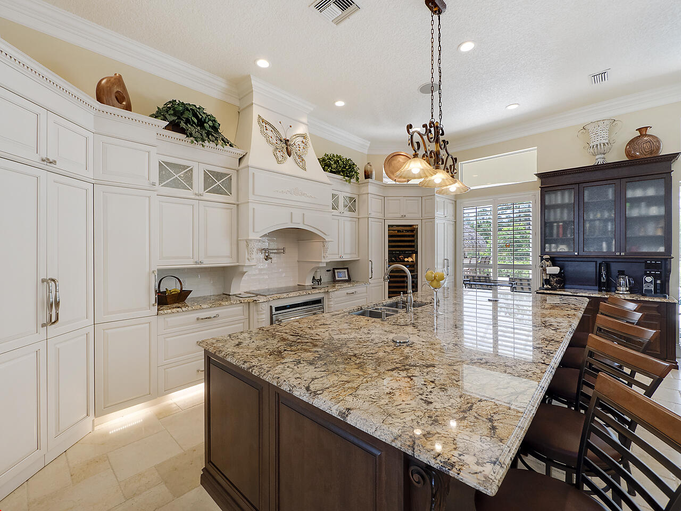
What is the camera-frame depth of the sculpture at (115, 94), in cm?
246.0
